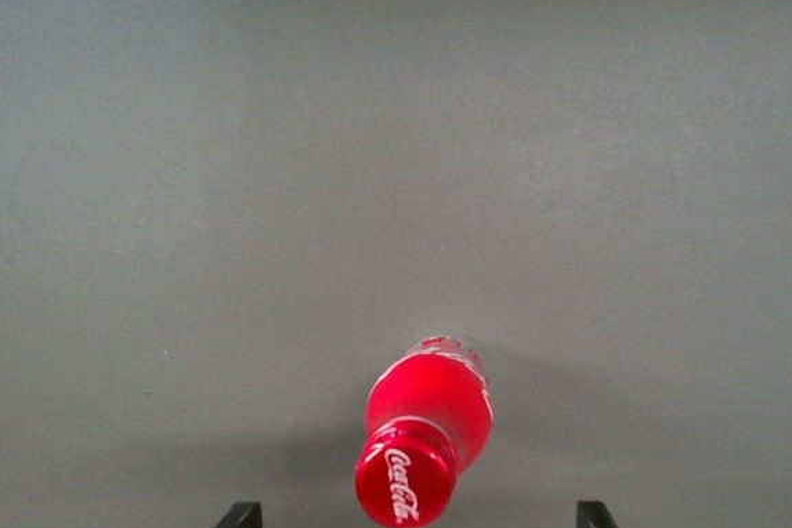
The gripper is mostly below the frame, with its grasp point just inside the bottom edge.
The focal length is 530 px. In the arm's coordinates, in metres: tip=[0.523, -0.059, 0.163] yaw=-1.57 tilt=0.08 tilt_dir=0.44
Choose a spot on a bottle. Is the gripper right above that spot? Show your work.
Bottle: at (430, 413)
Where the gripper would land: (413, 511)
Offset right in the picture ≈ 0.005 m
Offset up in the picture ≈ 0.027 m
Picture right, in the arm's axes = (cos(yaw), sin(yaw)) = (cos(-1.57), sin(-1.57)) = (0.001, -1.000)
Picture up, in the arm's axes = (-sin(yaw), cos(yaw)) = (1.000, 0.001)
Move = offset right · picture right + offset up · picture up = 0.005 · (0.001, -1.000) + 0.027 · (1.000, 0.001) = (0.027, -0.005) m
Goal = tip + move = (0.523, -0.059) + (0.027, -0.005) = (0.550, -0.064) m
Length of the move = √(0.027² + (-0.005)²) = 0.027 m
Lined up (within 0.02 m)? 0.027 ≥ 0.02, so no
